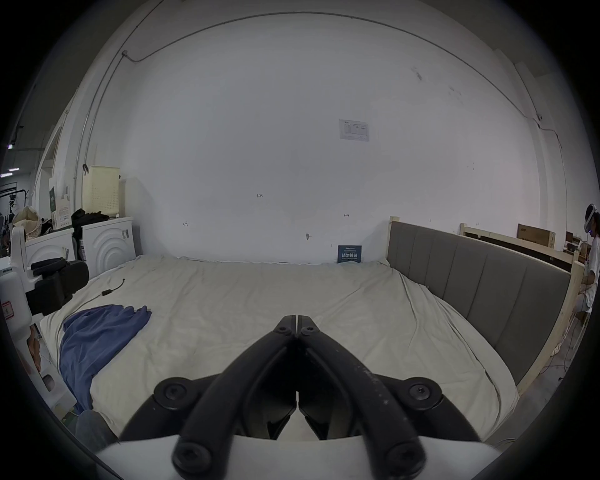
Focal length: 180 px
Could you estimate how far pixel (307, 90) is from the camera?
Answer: 102.7 centimetres
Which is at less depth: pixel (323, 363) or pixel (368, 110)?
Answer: pixel (323, 363)
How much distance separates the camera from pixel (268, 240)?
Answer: 125.1 centimetres
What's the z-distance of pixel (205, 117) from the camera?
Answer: 106.8 centimetres
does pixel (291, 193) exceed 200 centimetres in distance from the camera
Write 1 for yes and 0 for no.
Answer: 0
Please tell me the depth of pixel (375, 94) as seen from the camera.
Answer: 101.4 centimetres
